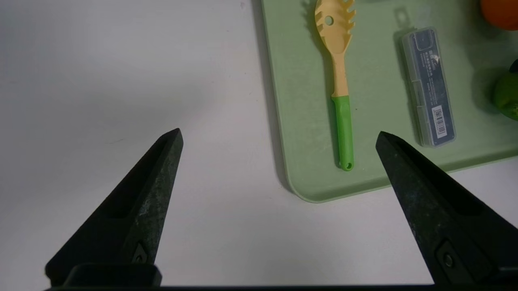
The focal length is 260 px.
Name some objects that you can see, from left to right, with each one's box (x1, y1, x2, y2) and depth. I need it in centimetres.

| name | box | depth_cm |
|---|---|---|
| green tray | [263, 0, 518, 202] | 29.8 |
| clear plastic case | [402, 27, 456, 148] | 27.2 |

